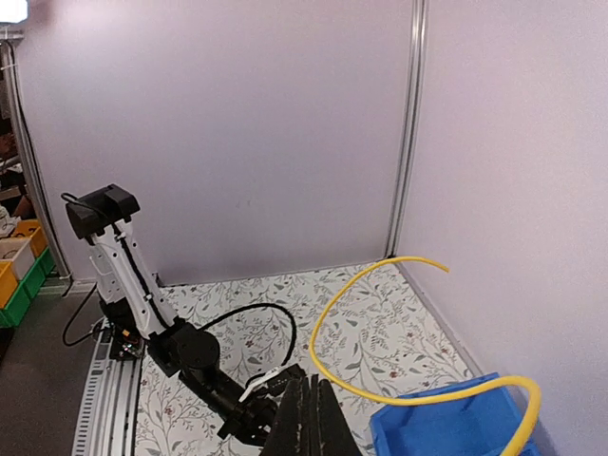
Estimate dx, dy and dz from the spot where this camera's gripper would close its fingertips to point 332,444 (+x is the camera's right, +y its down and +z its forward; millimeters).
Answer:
(5, -5, -34)

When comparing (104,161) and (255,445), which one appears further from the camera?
(104,161)

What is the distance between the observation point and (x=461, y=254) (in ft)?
2.277

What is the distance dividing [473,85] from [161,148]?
0.729 m

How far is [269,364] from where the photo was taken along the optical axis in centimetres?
64.2

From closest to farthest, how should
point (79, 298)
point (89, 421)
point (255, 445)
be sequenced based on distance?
1. point (255, 445)
2. point (89, 421)
3. point (79, 298)

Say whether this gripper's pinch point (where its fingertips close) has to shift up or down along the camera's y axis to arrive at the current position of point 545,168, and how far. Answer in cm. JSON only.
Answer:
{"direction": "up", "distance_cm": 14.9}

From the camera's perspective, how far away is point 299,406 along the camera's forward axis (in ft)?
0.248

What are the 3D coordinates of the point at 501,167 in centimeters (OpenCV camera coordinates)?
(37.7, -11.3, 54.0)

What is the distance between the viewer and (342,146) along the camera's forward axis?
2.721ft

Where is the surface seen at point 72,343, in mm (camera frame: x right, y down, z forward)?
(-560, 282, 605)

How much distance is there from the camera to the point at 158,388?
0.563m

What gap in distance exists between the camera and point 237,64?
66.8cm

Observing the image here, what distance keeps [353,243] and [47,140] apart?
36.56 inches

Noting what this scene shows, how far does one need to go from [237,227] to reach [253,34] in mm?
504

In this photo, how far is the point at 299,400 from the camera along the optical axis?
7.8 centimetres

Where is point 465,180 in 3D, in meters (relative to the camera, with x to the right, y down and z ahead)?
(0.355, -0.100, 0.653)

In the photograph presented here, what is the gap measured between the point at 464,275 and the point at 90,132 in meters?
0.960

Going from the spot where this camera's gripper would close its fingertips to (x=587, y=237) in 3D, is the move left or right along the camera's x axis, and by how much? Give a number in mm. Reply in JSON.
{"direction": "right", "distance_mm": 427}

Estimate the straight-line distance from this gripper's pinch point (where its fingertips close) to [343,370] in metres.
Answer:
0.598

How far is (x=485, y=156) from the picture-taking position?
57.9 centimetres

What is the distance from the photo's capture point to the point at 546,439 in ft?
1.320

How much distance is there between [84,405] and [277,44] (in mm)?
898

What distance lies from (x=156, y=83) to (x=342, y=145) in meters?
0.492

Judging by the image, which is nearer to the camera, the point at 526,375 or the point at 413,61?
the point at 526,375

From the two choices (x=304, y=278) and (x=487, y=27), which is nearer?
(x=487, y=27)

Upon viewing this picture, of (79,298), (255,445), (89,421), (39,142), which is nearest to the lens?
(255,445)
